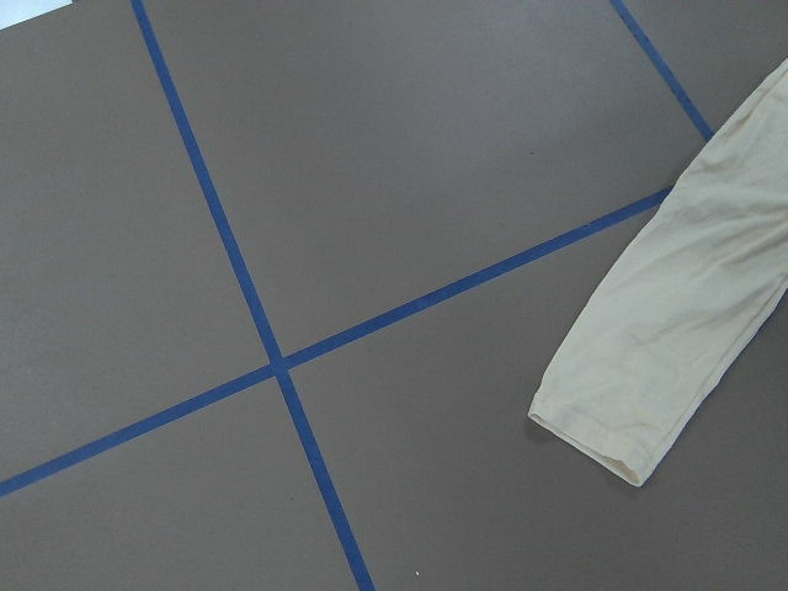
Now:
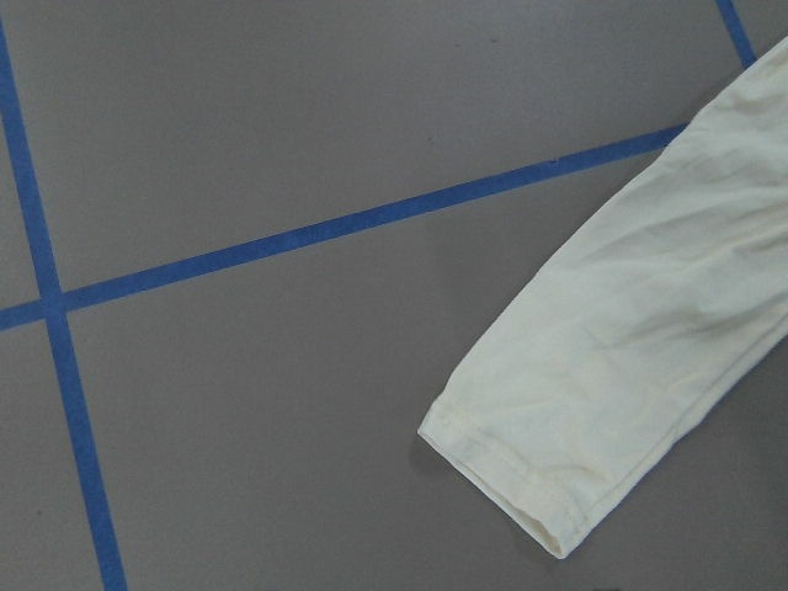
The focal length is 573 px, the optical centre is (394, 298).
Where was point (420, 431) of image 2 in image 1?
[530, 413]
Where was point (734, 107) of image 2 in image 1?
[703, 170]
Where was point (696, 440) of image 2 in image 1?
[719, 397]
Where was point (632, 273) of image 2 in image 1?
[653, 291]
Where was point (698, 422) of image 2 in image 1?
[718, 384]
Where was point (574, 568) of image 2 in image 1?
[649, 492]
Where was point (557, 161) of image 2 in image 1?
[588, 224]
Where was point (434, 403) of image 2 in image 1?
[536, 394]
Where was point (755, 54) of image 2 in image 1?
[712, 131]
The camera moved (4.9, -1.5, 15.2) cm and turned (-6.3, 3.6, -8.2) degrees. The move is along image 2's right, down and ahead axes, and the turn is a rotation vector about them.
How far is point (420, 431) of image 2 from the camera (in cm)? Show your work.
Match in image 1: (530, 413)
Lens distortion: small
Without the rotation = (530, 413) rotated by (6.3, -3.6, 8.2) degrees = (478, 363)
Disparity in y = 363 - 431 = -68 px
Pixels from centre = 363 - 298 = 65 px
Depth = (focal length × move down - pixels from centre × move ahead) / disparity = (573 × (-1.5) - 65 × 15.2) / (-68) = (-859.5 - 988) / (-68) = -1847.5 / (-68) = 27.2 cm
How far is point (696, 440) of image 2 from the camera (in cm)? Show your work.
Match in image 1: (719, 397)
Lens distortion: small
Without the rotation = (719, 397) rotated by (6.3, -3.6, 8.2) degrees = (656, 372)
Disparity in y = 372 - 440 = -68 px
Pixels from centre = 372 - 298 = 74 px
Depth = (focal length × move down - pixels from centre × move ahead) / disparity = (573 × (-1.5) - 74 × 15.2) / (-68) = (-859.5 - 1124.8) / (-68) = -1984.3 / (-68) = 29.2 cm
